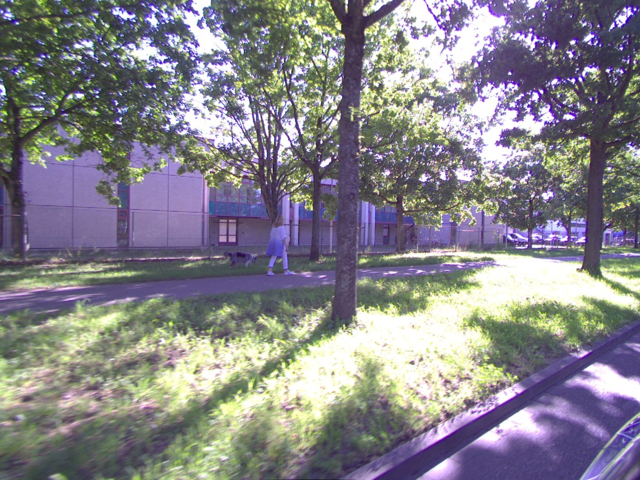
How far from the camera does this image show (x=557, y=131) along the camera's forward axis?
12.1 m

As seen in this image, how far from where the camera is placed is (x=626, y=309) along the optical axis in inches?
300

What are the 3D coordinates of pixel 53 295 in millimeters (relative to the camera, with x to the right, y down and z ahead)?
(-4804, 949, 7031)

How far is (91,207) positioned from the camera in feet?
79.3

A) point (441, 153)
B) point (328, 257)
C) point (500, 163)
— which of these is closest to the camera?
point (328, 257)

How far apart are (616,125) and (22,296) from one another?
16.9m

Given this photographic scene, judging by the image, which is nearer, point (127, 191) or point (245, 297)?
point (245, 297)

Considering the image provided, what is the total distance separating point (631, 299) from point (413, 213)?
66.1 feet

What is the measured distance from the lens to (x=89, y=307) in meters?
5.96

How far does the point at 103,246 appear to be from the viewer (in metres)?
24.7

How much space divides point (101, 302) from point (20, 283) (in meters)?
2.98

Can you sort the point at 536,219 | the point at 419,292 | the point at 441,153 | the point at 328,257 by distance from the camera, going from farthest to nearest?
the point at 536,219
the point at 441,153
the point at 328,257
the point at 419,292

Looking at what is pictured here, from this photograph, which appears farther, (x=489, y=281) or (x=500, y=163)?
(x=500, y=163)

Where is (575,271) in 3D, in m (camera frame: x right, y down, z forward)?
(8.39, 1.01, 13.30)

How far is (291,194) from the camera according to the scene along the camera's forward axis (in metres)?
22.6

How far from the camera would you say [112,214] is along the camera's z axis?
982 inches

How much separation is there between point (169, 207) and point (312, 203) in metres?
19.5

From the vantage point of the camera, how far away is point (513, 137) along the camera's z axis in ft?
45.0

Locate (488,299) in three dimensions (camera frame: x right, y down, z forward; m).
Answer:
(3.63, 1.24, 8.69)

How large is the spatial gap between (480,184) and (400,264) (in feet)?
30.8

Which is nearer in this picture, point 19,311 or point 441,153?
point 19,311

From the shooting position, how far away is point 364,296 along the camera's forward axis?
808 cm

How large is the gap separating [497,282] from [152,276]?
30.4ft
